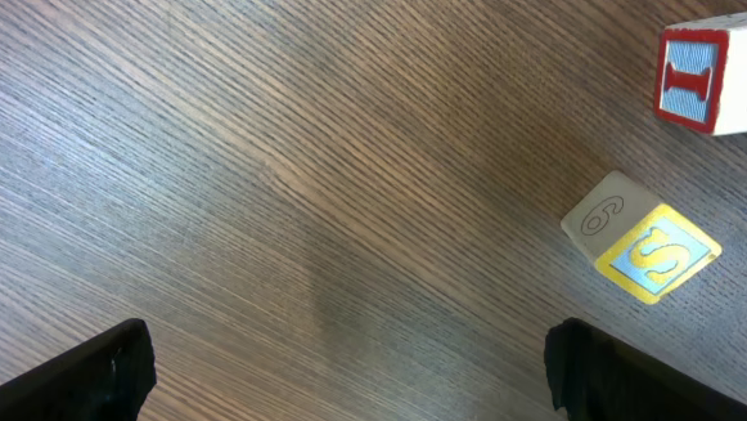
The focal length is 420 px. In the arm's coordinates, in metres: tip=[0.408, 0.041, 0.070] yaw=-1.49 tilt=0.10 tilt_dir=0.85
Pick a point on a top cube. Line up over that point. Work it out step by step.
Top cube: pixel (711, 75)
Where the gripper would land: (368, 202)
Offset right in the image ≈ 0.099 m
Offset up in the image ≈ 0.055 m
Image right, in the arm's axes = (cos(yaw), sin(yaw)) = (cos(-1.49), sin(-1.49)) = (0.081, -0.997)
Image up, in the arm's axes = (-sin(yaw), cos(yaw)) = (0.997, 0.081)
Move = offset right × image right + offset up × image up = 0.099 × (0.081, -0.997) + 0.055 × (0.997, 0.081) = (0.063, -0.094) m
New position = tip + move = (0.408, 0.041) + (0.063, -0.094) = (0.471, -0.053) m
Distance to move = √(0.063² + (-0.094)²) = 0.113 m
Lined up to begin with (within 0.02 m)? 0.113 ≥ 0.02, so no
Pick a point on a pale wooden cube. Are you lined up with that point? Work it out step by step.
Pale wooden cube: pixel (643, 245)
Where the gripper would land: (368, 202)
Offset right in the image ≈ 0.091 m
Offset up in the image ≈ 0.002 m
Image right, in the arm's axes = (cos(yaw), sin(yaw)) = (cos(-1.49), sin(-1.49)) = (0.081, -0.997)
Image up, in the arm's axes = (-sin(yaw), cos(yaw)) = (0.997, 0.081)
Move = offset right × image right + offset up × image up = 0.091 × (0.081, -0.997) + 0.002 × (0.997, 0.081) = (0.009, -0.091) m
New position = tip + move = (0.408, 0.041) + (0.009, -0.091) = (0.417, -0.050) m
Distance to move = √(0.009² + (-0.091)²) = 0.091 m
Lined up (within 0.02 m)? 0.091 ≥ 0.02, so no
